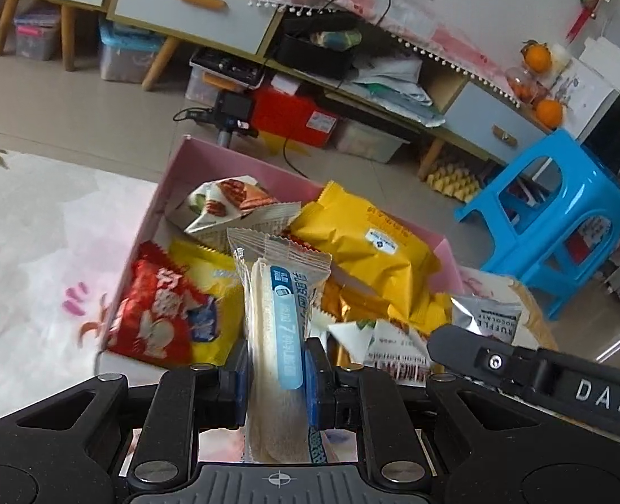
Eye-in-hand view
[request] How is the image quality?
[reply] Fairly clear, slightly soft and grainy
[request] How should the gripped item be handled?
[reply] Hold it gently so the soft contents aren't crushed.
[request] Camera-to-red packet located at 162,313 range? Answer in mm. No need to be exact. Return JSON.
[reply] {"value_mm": 194}
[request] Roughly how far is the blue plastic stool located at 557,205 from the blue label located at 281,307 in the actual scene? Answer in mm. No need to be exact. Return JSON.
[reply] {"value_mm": 1074}
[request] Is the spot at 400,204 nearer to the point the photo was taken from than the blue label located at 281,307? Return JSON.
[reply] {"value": false}
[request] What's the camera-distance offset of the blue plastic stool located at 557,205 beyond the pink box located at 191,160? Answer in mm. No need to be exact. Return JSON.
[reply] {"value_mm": 664}
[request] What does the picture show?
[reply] A black gripper holds a clear-wrapped snack above a pink box of colourful packets, with furniture and a stool in the background.
